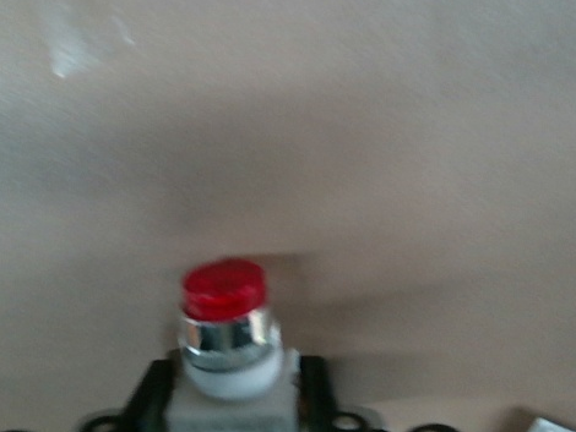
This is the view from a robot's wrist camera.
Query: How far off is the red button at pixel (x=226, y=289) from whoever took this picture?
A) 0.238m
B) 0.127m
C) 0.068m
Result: B) 0.127m
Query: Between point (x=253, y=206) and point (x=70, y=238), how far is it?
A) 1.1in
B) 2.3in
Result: B) 2.3in
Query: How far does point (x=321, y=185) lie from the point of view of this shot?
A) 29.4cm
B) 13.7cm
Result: B) 13.7cm
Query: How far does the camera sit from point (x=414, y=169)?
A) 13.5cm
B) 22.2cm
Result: A) 13.5cm
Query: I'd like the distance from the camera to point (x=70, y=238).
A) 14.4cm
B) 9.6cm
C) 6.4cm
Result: A) 14.4cm
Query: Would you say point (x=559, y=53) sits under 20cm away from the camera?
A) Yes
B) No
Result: A) Yes
